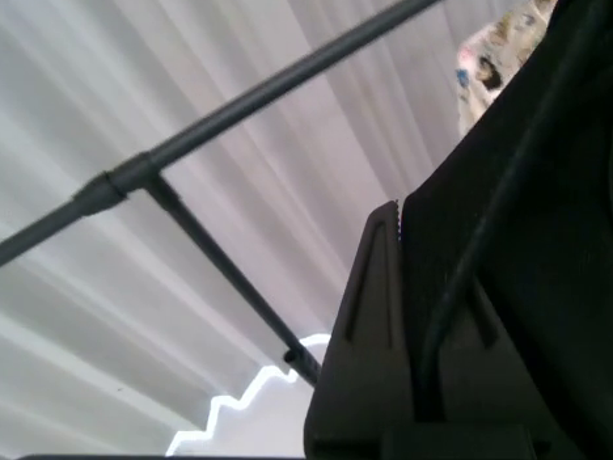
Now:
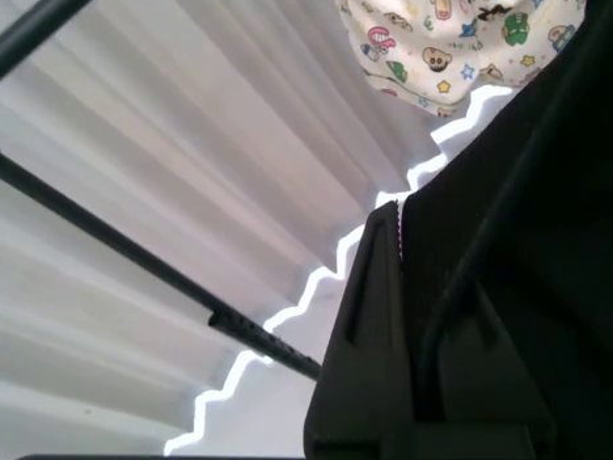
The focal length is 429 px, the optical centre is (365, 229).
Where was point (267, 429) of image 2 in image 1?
[273, 446]
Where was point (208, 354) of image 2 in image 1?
[236, 362]
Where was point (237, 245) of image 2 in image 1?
[291, 270]
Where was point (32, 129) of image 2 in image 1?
[157, 139]
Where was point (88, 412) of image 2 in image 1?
[121, 389]
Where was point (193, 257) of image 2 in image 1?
[251, 272]
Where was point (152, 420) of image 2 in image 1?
[172, 410]
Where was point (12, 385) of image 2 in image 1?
[69, 352]
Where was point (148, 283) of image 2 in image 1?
[206, 287]
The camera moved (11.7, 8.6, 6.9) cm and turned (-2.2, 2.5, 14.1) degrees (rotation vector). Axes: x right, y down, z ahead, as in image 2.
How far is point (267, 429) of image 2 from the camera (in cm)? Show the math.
In image 1: (273, 446)
Lens distortion: small
With the camera's turn undone = (273, 446) rotated by (2.2, -2.5, -14.1) degrees = (309, 445)
Disparity in x = 309 − 267 = 42 px
Pixels from centre = 309 − 365 = -56 px
Depth = (focal length × move right − pixels from centre × move ahead) / disparity = (429 × 11.7 − (-56) × 6.9) / 42 = (5019.3 − (-386.4)) / 42 = 5405.7 / 42 = 128.7 cm
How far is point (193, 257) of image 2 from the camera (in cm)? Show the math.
In image 1: (251, 272)
Lens distortion: small
With the camera's turn undone = (251, 272) rotated by (2.2, -2.5, -14.1) degrees = (244, 285)
Disparity in x = 244 − 193 = 51 px
Pixels from centre = 244 − 365 = -121 px
Depth = (focal length × move right − pixels from centre × move ahead) / disparity = (429 × 11.7 − (-121) × 6.9) / 51 = (5019.3 − (-834.9)) / 51 = 5854.2 / 51 = 114.8 cm
